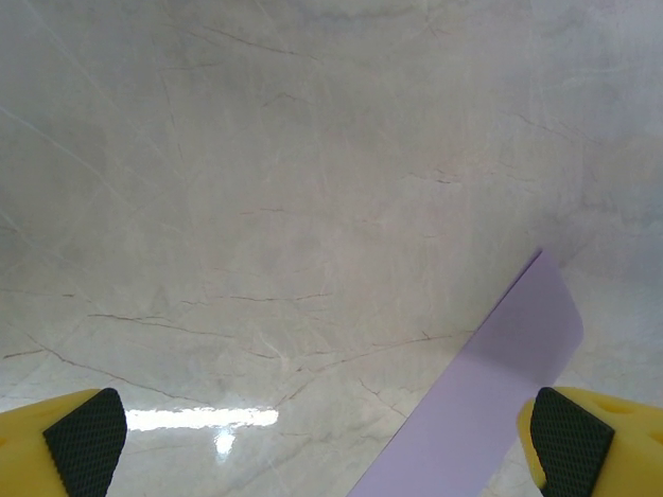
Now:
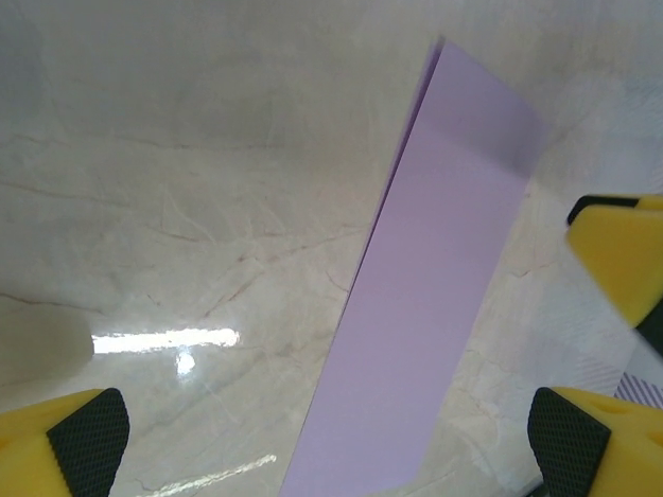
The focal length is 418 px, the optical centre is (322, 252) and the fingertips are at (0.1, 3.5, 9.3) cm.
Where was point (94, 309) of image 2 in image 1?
[206, 402]
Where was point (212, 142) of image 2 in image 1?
[286, 295]
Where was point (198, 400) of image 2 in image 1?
[263, 471]
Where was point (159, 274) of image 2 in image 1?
[247, 380]
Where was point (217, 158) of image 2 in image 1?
[289, 305]
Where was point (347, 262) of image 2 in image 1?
[376, 371]
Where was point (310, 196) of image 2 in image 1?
[349, 325]
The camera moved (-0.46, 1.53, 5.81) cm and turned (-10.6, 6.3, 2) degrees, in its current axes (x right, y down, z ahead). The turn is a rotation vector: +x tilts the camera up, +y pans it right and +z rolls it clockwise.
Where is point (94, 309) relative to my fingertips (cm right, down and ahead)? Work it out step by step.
In image 1: (206, 402)
Lens distortion: small
With the camera's turn undone = (206, 402) rotated by (10.6, -6.3, -2) degrees = (166, 328)
Disparity in x = 166 − 94 = 72 px
Pixels from centre = 166 − 322 = -156 px
Depth = (focal length × move right − pixels from centre × move ahead) / disparity = (418 × (-0.46) − (-156) × 5.81) / 72 = (-192.28 − (-906.36)) / 72 = 714.08 / 72 = 9.9 cm
Right of the camera = (x − centre x) × depth / focal length = (94 − 322) × 9.9 / 418 = -5.4 cm
Down from the camera = (y − centre y) × depth / focal length = (309 − 252) × 9.9 / 418 = 1.4 cm
From the fingertips = (right, down, depth) − fingertips = (-5.4, 1.4, 9.9) − (0.1, 3.5, 9.3) = (-5.5, -2.1, 0.6) cm
Between the fingers? no
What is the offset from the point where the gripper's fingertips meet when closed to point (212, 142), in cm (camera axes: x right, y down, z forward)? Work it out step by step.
In image 1: (286, 295)
Lens distortion: small
With the camera's turn undone = (286, 295) rotated by (10.6, -6.3, -2) degrees = (239, 220)
Disparity in y = 220 − 142 = 78 px
Pixels from centre = 220 − 252 = -32 px
Depth = (focal length × move down − pixels from centre × move ahead) / disparity = (418 × 1.53 − (-32) × 5.81) / 78 = (639.54 − (-185.92)) / 78 = 825.46 / 78 = 10.6 cm
Right of the camera = (x − centre x) × depth / focal length = (212 − 322) × 10.6 / 418 = -2.8 cm
Down from the camera = (y − centre y) × depth / focal length = (142 − 252) × 10.6 / 418 = -2.8 cm
From the fingertips = (right, down, depth) − fingertips = (-2.8, -2.8, 10.6) − (0.1, 3.5, 9.3) = (-2.9, -6.3, 1.3) cm
Between the fingers? no
